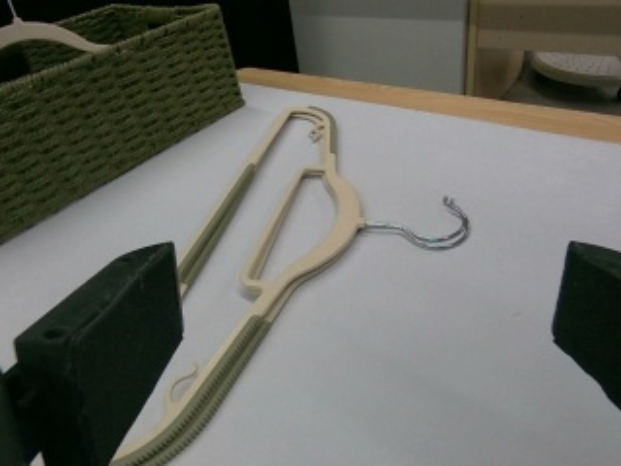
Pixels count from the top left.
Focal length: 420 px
- The surface at column 261, row 367 and the surface at column 340, row 430: which one is nearer to the camera?
- the surface at column 340, row 430
- Need the closer of the surface at column 377, row 131 and the surface at column 493, row 315 to the camera.
- the surface at column 493, row 315
- Based on this photo, what's the distance between the surface at column 377, row 131 and the surface at column 262, row 340? Give it in cm.
- 27.2cm
- Length of the straight line joining the surface at column 344, row 313 and the surface at column 493, row 315? Give it in cm.
- 9.1cm
- Of the surface at column 262, row 340 and the surface at column 546, row 47, which has the smaller depth?
- the surface at column 262, row 340
- Roughly how far is the surface at column 261, row 367 from the surface at column 340, row 430 in the actual scene? Give it in cm.
- 6.2cm
- Tell me the distance between the camera and the surface at column 344, row 313. Give it in cm.
- 27.0cm
